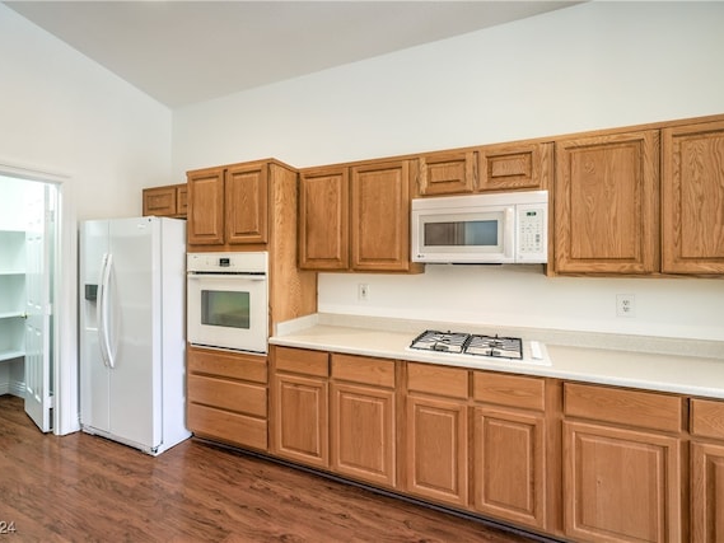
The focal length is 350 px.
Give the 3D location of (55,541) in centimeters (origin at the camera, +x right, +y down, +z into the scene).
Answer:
(-158, 139, 174)

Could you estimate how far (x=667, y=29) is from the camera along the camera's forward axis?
79.5 inches

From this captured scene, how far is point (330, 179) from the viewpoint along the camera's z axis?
8.29 ft

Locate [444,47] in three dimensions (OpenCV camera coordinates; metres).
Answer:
(0.59, -1.62, 2.53)

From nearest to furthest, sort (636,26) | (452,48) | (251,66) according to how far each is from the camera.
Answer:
(636,26) → (452,48) → (251,66)

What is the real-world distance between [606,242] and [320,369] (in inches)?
70.5

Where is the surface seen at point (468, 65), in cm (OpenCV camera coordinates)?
(74, -144, 246)

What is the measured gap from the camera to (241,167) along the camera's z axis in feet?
8.21

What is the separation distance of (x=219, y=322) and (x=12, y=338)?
2.94 m

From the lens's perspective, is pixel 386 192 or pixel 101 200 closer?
pixel 386 192

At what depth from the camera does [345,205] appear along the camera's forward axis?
2.48 m

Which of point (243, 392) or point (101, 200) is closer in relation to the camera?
point (243, 392)

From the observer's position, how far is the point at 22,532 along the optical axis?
178 centimetres

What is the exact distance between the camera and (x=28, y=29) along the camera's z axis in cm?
260

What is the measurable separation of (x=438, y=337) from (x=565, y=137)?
4.48 ft

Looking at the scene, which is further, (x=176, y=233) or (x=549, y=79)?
(x=176, y=233)

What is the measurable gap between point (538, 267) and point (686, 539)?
141cm

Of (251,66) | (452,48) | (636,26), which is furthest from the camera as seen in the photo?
(251,66)

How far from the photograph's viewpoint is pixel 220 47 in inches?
108

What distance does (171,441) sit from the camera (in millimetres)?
2635

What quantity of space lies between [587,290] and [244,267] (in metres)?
2.23

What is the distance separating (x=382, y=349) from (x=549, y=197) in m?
1.28

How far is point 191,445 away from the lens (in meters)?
2.68
